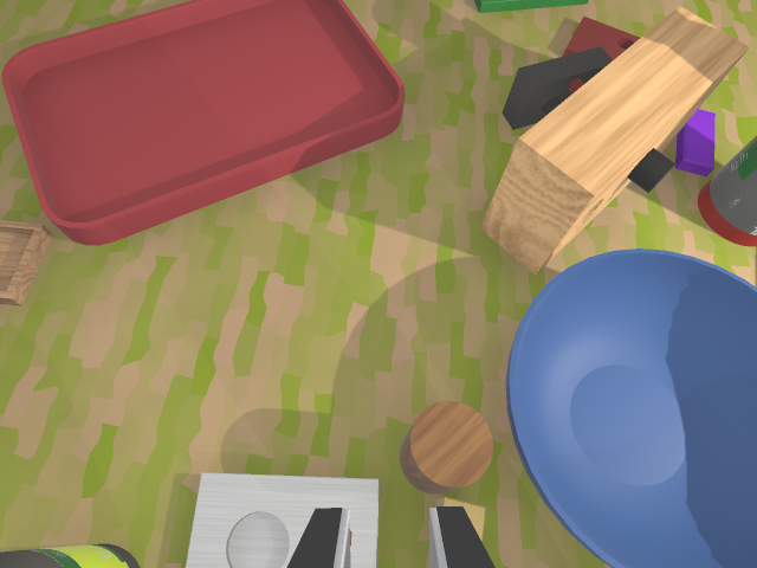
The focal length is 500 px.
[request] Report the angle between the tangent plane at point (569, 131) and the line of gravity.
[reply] about 90 deg
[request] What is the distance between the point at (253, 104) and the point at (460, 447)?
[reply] about 12.7 inches
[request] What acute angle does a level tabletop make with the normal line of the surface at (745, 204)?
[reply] about 0 deg
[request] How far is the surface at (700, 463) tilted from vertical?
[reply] about 79 deg
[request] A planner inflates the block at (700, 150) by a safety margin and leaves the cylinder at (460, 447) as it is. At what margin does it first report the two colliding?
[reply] about 11.5 inches
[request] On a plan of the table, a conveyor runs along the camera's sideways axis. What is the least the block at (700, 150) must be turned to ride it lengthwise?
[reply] about 73 deg
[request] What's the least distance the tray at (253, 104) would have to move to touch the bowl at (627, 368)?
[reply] about 7.4 inches
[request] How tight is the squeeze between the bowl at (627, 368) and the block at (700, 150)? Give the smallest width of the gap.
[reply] about 5.4 inches
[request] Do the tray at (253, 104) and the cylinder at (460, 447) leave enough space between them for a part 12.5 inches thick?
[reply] no
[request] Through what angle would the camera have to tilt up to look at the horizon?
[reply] about 64 deg
